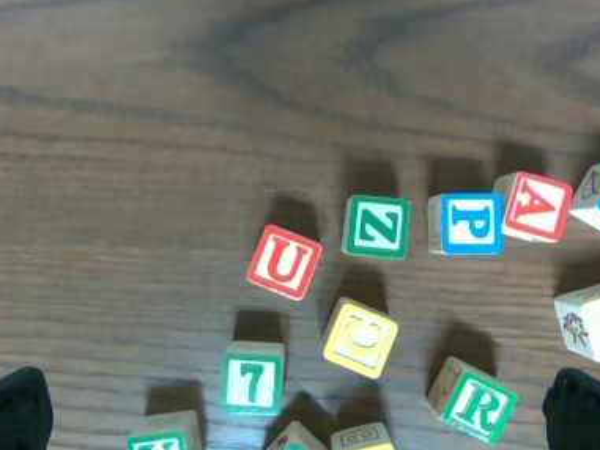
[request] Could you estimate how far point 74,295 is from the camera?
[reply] 28.7 cm
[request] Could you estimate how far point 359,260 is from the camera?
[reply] 28.6 cm
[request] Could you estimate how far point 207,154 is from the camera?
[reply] 28.9 cm
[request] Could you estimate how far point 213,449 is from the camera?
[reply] 28.4 cm
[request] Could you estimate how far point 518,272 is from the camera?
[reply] 28.6 cm
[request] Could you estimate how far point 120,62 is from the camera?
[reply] 29.1 cm
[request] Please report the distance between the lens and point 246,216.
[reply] 28.8 cm
